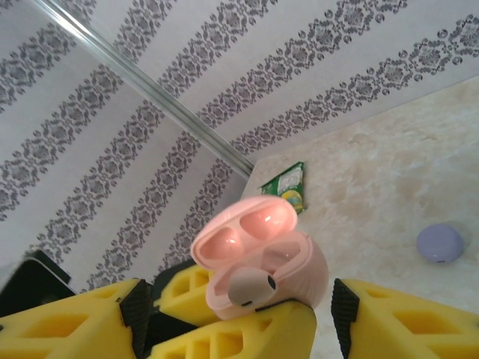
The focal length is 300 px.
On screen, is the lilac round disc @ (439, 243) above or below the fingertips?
Above
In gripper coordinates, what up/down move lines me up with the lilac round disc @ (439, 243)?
0.147 meters down
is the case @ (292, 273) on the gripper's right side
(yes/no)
Yes
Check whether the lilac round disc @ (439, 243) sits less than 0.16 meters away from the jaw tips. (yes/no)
No
